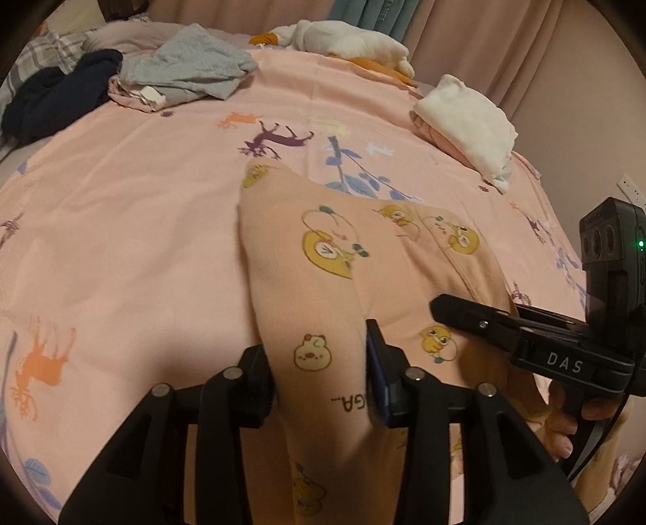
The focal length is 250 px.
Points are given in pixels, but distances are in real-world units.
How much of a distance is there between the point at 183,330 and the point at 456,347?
0.157m

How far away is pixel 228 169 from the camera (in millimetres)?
214

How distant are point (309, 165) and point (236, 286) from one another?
0.561 ft

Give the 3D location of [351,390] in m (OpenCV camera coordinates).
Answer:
(0.010, 0.043, 0.076)

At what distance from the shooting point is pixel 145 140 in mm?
211

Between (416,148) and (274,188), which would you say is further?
(416,148)

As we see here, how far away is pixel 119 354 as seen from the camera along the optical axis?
9.0cm

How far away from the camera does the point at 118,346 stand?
3.65 inches

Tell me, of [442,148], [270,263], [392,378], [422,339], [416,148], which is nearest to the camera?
[392,378]

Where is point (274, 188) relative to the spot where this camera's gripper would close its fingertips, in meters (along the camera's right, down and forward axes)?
(-0.027, -0.078, 0.005)

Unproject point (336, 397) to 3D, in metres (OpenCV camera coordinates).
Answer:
(0.004, 0.045, 0.074)

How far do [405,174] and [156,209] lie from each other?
0.305 metres

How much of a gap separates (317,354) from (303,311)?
0.055 feet

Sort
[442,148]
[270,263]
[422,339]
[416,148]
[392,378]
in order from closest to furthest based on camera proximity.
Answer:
[392,378] → [270,263] → [422,339] → [416,148] → [442,148]

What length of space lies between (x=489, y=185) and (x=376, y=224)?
1.509ft

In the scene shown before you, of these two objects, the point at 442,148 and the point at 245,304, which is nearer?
the point at 245,304

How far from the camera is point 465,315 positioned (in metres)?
0.125

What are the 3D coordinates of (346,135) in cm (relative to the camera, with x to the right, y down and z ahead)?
(3.7, -19.9, 34.4)

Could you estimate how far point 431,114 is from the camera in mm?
422

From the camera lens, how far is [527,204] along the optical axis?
48.6 cm

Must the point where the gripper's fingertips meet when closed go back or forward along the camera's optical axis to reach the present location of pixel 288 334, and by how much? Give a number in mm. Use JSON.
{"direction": "back", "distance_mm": 45}

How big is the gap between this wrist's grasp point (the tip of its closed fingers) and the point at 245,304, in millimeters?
46

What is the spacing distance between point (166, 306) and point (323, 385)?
0.099m

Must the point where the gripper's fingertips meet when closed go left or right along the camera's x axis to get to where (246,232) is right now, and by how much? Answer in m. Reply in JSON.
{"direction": "left", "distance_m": 0.038}

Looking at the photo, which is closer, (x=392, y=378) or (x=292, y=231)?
(x=392, y=378)

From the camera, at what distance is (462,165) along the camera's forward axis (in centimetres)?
44.7

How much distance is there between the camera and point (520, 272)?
25.2 cm
